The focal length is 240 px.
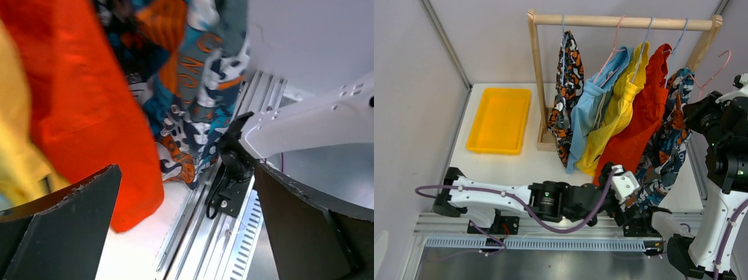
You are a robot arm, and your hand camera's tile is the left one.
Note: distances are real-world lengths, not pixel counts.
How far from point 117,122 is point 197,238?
273 millimetres

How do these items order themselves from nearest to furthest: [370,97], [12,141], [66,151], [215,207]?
[370,97] < [12,141] < [66,151] < [215,207]

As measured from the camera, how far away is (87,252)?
0.102 m

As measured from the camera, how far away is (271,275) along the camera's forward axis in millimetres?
413

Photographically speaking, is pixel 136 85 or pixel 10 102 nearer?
pixel 10 102

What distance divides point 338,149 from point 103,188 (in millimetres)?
577

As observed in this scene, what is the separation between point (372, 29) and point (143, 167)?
0.515m

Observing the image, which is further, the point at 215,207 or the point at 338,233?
the point at 215,207

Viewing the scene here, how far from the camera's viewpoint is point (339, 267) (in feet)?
0.220

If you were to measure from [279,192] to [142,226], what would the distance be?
15.21 inches

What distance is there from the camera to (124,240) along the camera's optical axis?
43.1cm

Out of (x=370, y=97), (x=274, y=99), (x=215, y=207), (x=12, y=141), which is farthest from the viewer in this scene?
(x=274, y=99)

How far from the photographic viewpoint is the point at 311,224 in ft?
0.264

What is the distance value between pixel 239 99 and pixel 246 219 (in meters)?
0.309

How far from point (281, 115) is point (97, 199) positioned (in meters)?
0.258

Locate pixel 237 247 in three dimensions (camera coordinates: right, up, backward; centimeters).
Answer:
(9.3, -20.0, -43.1)

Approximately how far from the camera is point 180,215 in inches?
18.15

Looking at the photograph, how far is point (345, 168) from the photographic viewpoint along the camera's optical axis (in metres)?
0.514

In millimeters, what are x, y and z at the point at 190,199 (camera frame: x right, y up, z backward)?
(5, -122, -476)

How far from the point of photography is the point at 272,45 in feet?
1.878

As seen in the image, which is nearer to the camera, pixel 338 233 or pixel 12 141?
pixel 338 233

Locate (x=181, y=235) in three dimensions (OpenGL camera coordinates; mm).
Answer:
(-12, -181, -441)

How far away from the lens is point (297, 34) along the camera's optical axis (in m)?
0.524
